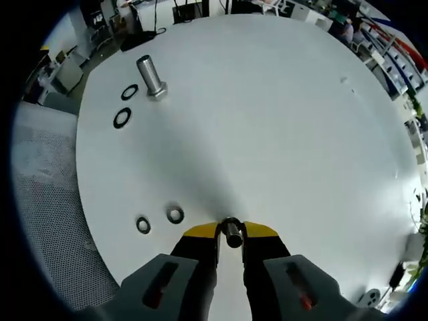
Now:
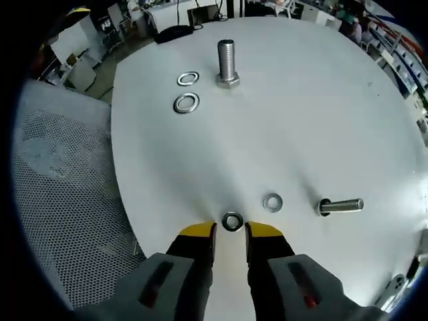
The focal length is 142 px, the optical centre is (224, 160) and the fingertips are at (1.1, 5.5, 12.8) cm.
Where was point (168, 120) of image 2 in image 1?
[109, 133]
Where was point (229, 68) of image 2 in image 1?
[153, 81]
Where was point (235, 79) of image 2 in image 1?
[161, 90]
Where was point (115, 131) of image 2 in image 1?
[78, 141]
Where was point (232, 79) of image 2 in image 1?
[158, 91]
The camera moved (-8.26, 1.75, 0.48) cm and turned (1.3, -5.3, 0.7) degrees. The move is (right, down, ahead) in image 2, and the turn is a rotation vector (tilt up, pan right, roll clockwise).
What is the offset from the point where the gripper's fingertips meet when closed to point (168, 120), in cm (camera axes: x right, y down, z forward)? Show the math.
In image 1: (109, 133)
Lens distortion: too large to triangulate
Depth by eye ≈ 16.3 cm
Right of the camera ≈ -7.1 cm
Down from the camera ≈ -5.1 cm
From the fingertips = (right, down, depth) − fingertips = (-7.1, -5.1, 16.3) − (1.1, 5.5, 12.8) = (-8.2, -10.6, 3.5) cm
Is that point where the fingertips would close? no
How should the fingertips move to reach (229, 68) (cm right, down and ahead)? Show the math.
In image 1: (153, 81)
Lens distortion: too large to triangulate
Depth by eye ≈ 14.6 cm
Right of the camera ≈ 0.5 cm
Down from the camera ≈ -11.2 cm
From the fingertips = (right, down, depth) − fingertips = (0.5, -11.2, 14.6) − (1.1, 5.5, 12.8) = (-0.6, -16.7, 1.8) cm
Is that point where the fingertips would close? no
